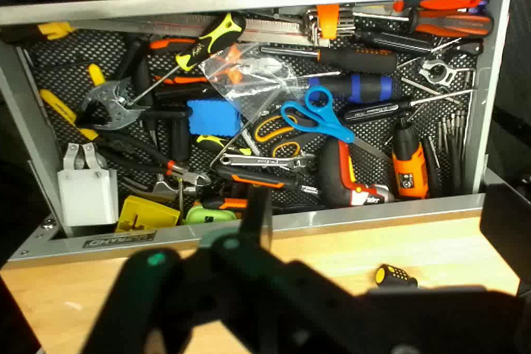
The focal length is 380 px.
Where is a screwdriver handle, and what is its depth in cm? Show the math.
Location: (395, 276)
Edge pixels: (375, 275), (410, 276)
Span in pixels = √((410 - 375)² + (276 - 275)²) = 35 px
Actual span ≈ 5.6 cm
Depth = focal length · actual span / span in pixels = 380 · 5.6 / 35 = 60.8 cm
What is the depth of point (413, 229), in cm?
57.5
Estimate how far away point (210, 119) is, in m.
0.562
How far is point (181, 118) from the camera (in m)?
0.551
